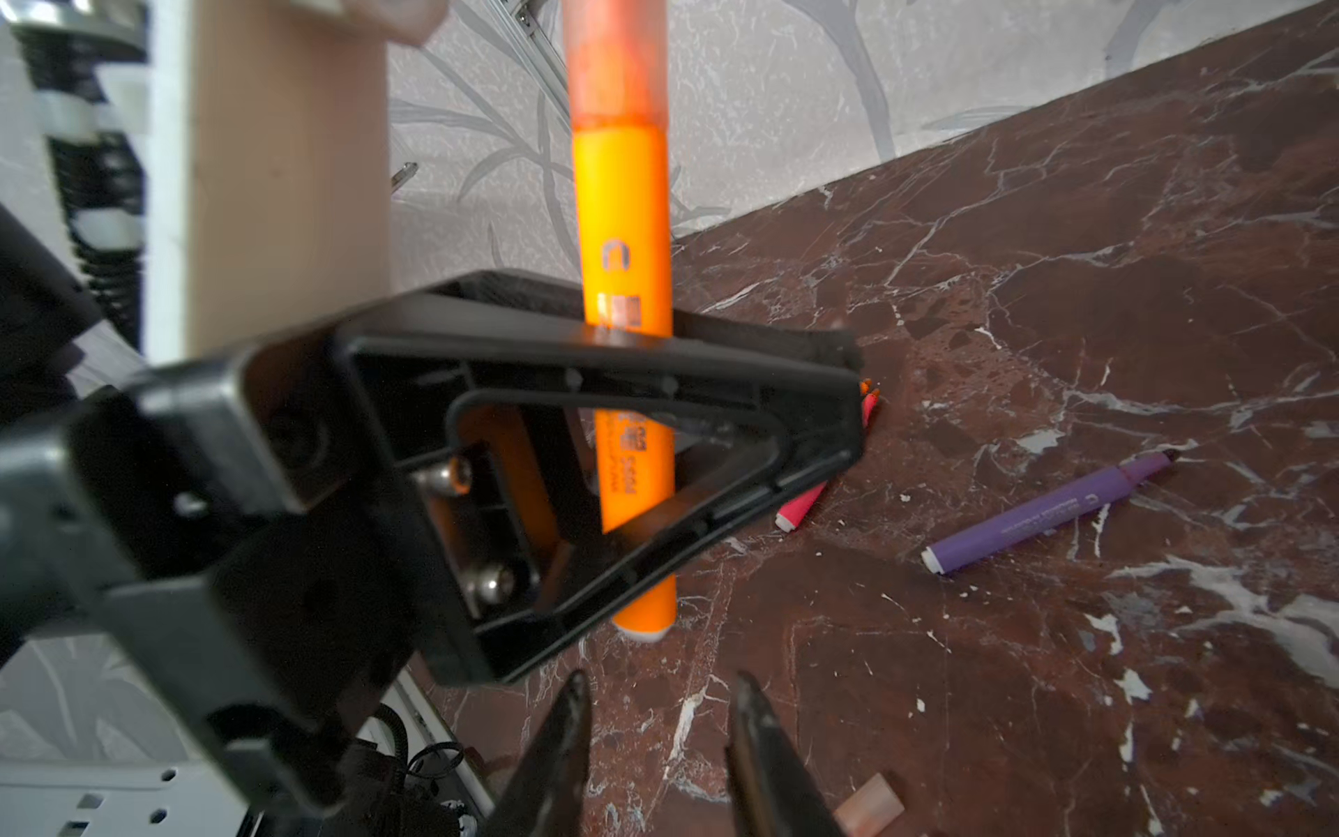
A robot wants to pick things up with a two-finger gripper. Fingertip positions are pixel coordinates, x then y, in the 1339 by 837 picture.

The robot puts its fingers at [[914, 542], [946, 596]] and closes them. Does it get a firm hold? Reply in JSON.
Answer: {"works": false, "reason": "off_balance"}

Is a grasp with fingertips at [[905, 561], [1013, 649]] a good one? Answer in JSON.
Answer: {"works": false, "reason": "slips"}

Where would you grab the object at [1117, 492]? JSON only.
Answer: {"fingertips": [[1020, 493], [1067, 547]]}

